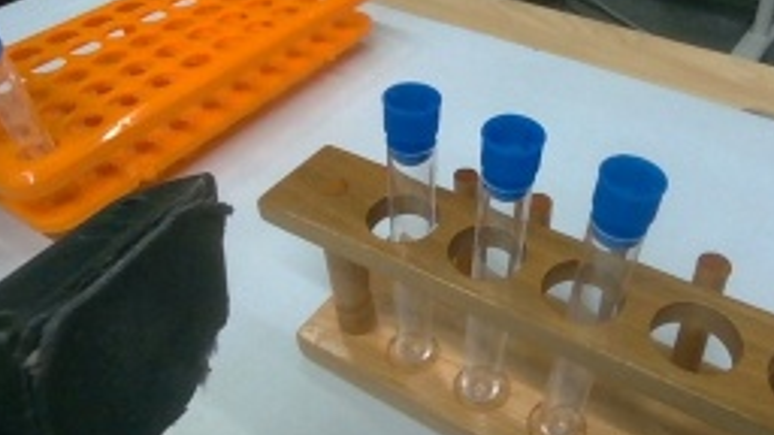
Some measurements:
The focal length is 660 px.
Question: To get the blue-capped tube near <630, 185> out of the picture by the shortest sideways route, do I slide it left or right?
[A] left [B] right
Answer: B

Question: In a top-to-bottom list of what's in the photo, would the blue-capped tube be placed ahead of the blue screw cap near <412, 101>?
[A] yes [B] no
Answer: B

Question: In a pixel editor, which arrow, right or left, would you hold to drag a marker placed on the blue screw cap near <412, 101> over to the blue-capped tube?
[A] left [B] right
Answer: B

